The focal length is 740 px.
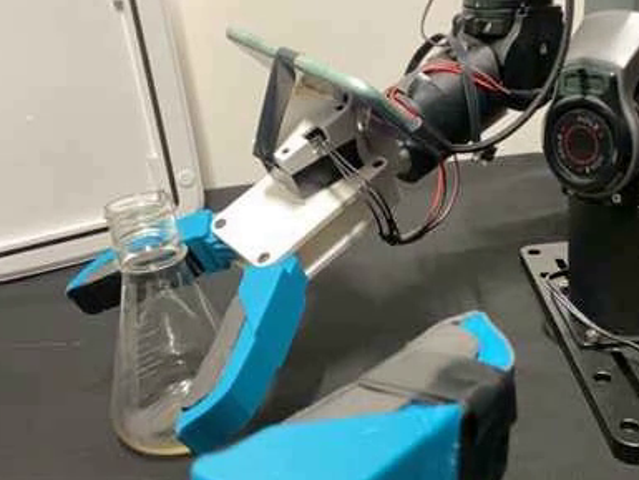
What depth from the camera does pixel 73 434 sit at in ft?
1.43

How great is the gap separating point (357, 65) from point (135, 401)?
0.51 metres

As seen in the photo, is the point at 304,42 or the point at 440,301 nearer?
the point at 440,301

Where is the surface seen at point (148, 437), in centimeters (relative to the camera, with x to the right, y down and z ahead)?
(-8.8, 10.3, 39.2)

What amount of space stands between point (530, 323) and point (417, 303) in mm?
84

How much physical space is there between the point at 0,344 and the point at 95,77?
251 millimetres

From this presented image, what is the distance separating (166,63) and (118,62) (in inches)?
1.63

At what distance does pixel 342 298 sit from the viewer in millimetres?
552

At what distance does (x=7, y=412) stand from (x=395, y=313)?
0.25 metres

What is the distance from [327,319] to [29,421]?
7.75 inches

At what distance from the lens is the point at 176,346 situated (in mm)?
384

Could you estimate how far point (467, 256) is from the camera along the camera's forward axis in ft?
1.94

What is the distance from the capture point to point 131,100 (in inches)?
27.42

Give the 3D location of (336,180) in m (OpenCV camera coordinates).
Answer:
(0.009, -0.032, 0.394)

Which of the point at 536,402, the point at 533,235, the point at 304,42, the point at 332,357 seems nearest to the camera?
the point at 536,402

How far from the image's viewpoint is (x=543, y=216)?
650 millimetres

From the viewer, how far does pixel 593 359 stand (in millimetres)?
410

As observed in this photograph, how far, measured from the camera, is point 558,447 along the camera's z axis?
1.172 feet

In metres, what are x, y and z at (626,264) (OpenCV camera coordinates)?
(0.172, 0.014, 0.407)

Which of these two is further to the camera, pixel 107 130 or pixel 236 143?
pixel 236 143

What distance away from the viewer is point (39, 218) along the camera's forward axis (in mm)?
690

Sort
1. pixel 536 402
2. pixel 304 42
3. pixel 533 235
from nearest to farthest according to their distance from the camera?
pixel 536 402, pixel 533 235, pixel 304 42

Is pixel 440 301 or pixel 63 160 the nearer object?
pixel 440 301
